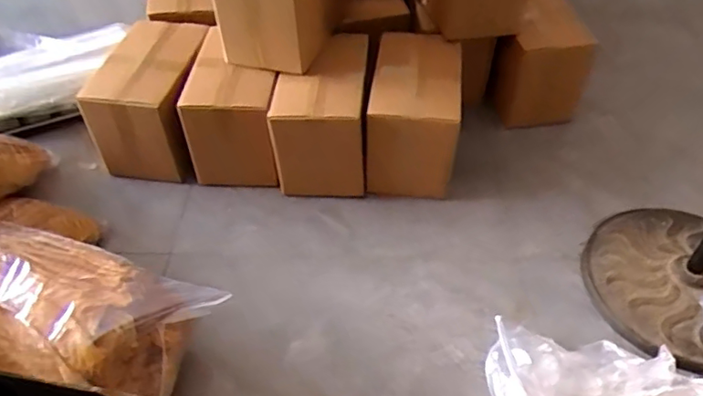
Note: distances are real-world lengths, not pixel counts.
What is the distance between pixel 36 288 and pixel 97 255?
0.344 feet

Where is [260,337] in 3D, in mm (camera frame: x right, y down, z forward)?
(-180, 276, 1123)

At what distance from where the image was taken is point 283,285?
1197mm

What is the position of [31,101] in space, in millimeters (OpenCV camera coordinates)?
(-855, -257, 1514)

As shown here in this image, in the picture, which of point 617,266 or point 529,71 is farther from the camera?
point 529,71

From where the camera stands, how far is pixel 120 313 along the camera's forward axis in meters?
0.885

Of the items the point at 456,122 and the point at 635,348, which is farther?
the point at 456,122

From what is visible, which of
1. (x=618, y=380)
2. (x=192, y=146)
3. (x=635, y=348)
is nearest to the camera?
(x=618, y=380)

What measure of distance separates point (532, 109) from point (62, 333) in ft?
3.633

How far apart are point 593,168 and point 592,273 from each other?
434 millimetres

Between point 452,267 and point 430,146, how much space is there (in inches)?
10.58

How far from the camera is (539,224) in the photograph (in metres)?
1.265

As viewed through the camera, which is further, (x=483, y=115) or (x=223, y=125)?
(x=483, y=115)

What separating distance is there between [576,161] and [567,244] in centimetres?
35.1

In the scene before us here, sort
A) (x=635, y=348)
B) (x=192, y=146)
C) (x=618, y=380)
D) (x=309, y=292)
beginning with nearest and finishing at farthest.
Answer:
(x=618, y=380)
(x=635, y=348)
(x=309, y=292)
(x=192, y=146)

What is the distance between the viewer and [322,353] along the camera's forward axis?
1.112 metres

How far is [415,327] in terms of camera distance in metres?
1.133

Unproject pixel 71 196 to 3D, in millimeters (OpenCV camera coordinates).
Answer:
(-706, -3, 1429)

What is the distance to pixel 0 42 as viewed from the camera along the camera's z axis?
1756 mm

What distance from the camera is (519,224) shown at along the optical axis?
1.272 m

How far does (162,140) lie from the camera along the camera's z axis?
1.382 metres

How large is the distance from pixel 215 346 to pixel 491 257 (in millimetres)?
596

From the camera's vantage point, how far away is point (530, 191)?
151.1 centimetres
